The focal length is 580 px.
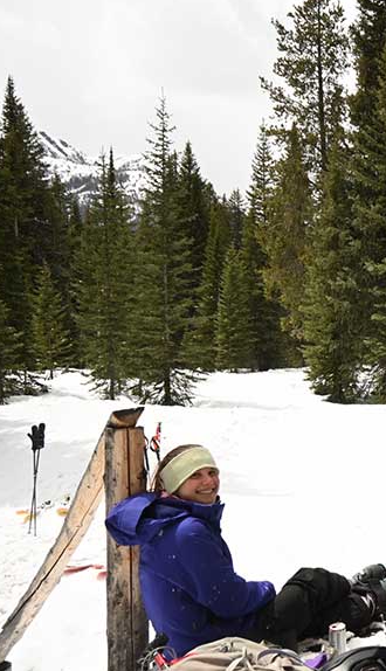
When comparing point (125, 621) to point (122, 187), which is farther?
point (122, 187)

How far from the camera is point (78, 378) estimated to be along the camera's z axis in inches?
1188

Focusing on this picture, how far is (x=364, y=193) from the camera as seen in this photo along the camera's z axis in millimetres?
17877

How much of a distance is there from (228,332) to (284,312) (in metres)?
5.13

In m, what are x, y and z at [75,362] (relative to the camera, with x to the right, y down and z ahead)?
(-7.39, 1.73, 35.99)

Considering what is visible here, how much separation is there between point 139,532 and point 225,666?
899 mm

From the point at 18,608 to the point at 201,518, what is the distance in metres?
1.72

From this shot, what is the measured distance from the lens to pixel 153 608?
3.35 meters

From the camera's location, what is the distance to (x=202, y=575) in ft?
10.0

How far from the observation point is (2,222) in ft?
93.0

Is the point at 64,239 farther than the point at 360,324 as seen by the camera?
Yes

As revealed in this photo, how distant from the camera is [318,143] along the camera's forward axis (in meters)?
20.3

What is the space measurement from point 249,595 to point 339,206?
16039mm

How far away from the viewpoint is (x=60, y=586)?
6300 mm

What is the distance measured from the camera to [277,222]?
20.8 metres

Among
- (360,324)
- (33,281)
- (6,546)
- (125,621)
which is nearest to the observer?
(125,621)

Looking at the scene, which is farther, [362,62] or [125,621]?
[362,62]

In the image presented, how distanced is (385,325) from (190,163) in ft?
93.3

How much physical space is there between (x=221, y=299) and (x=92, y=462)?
30176mm

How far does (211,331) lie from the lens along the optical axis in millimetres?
36645

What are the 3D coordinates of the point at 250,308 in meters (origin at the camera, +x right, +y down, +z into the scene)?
(3.58, -1.70, 35.79)

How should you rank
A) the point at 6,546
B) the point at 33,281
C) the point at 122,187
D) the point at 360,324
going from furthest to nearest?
1. the point at 33,281
2. the point at 122,187
3. the point at 360,324
4. the point at 6,546

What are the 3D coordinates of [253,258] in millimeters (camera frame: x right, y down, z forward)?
(4033, -5127, 38812)
